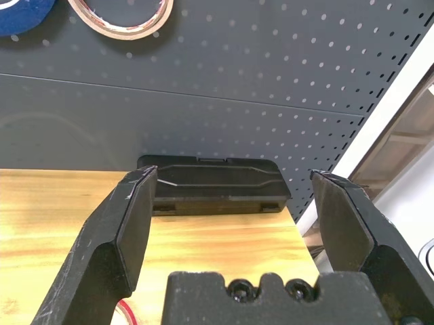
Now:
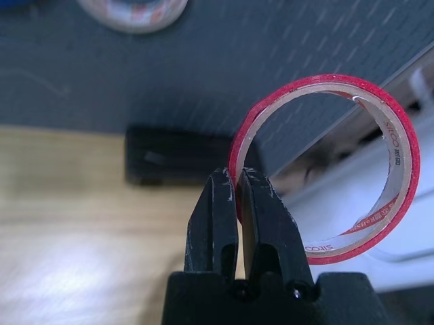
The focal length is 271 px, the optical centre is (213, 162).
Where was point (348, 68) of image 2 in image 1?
[350, 65]
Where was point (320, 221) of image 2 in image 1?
hidden
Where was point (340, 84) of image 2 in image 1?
moved
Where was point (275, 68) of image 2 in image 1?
[274, 72]
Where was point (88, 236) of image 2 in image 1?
hidden
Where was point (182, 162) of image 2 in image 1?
[196, 186]
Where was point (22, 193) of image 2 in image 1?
[32, 224]
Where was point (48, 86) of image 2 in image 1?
[62, 114]
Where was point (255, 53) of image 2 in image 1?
[250, 58]
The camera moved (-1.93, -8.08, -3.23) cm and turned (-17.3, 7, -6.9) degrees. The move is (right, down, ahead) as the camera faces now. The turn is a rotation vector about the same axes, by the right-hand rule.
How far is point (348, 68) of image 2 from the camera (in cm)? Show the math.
Same point in image 1: (350, 65)
Lens distortion: small
Without the rotation = (350, 65) rotated by (17.3, -7, 6.9) degrees = (345, -14)
Shift in y = -14 - 68 = -82 px
Pixels from centre = -14 - 162 = -176 px
Depth = (focal length * move down - pixels from centre * move ahead) / shift = (271 * (-8.08) - (-176) * (-3.23)) / (-82) = (-2189.68 - 568.48) / (-82) = -2758.16 / (-82) = 33.6 cm
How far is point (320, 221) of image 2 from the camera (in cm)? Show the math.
Same point in image 1: hidden, so can't triangulate
Depth by eye ≈ 72.0 cm
